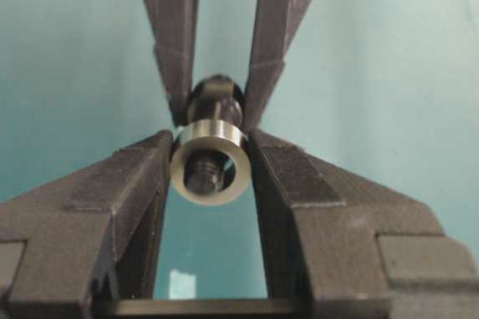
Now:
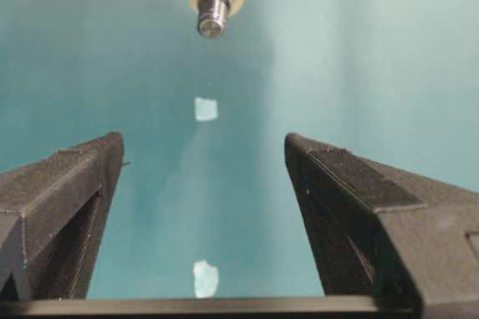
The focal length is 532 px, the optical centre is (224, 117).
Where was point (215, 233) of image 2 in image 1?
out of view
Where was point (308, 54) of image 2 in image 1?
hidden
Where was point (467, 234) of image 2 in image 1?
on the gripper
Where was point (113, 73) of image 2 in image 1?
hidden
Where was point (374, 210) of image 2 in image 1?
on the gripper
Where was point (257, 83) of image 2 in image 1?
[243, 236]
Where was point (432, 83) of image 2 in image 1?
hidden
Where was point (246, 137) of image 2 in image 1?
hidden
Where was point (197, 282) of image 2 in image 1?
out of view
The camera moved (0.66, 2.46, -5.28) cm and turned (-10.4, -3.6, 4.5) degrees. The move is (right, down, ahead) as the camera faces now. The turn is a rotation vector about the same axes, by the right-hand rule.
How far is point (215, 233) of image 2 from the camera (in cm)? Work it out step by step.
Match in image 1: out of view, so can't triangulate
Depth ≈ 24.2 cm
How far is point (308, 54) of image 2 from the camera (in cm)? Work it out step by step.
Match in image 1: hidden, so can't triangulate
Depth ≈ 27.8 cm
